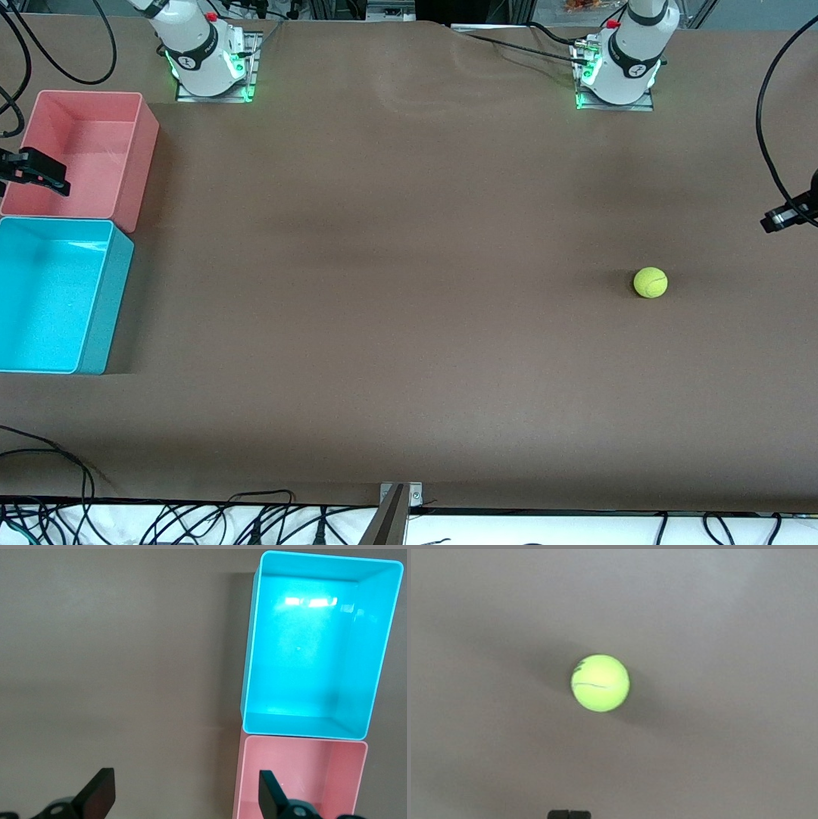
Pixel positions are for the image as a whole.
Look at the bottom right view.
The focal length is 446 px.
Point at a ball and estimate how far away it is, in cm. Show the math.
Pixel: (599, 684)
Opposite edges: (571, 683), (630, 683)
Apparent span = 630 - 571 = 59 px
True span ≈ 6.5 cm
Depth = focal length · true span / apparent span = 446 · 6.5 / 59 = 49.1 cm
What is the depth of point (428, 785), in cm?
57.1
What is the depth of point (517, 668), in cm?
53.7
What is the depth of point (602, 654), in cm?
52.6
